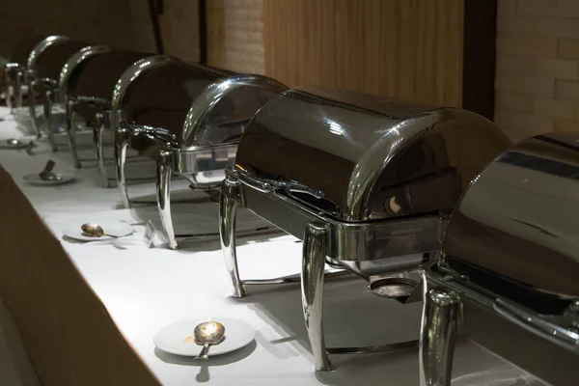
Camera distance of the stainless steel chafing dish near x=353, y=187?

219.8 cm

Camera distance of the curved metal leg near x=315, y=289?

218.2 cm

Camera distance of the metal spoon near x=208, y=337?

231.9 cm

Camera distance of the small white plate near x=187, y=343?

232.9 cm

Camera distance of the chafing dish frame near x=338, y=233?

218.8 cm

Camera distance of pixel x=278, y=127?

250.6 cm

